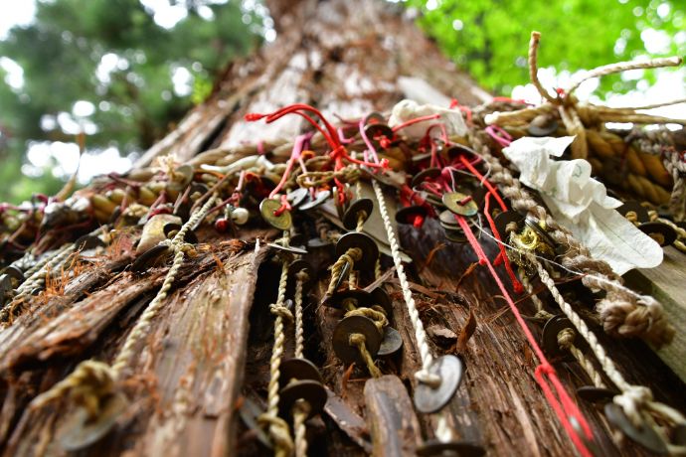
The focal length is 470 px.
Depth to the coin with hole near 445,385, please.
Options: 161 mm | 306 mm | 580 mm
161 mm
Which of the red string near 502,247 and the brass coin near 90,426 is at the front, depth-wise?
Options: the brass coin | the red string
the brass coin
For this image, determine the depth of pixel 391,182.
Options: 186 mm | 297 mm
297 mm
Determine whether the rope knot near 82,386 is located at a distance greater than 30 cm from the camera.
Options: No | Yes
No
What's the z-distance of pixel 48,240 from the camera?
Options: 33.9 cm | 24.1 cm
33.9 cm
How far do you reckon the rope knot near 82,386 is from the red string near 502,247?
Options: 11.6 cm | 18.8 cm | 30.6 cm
18.8 cm
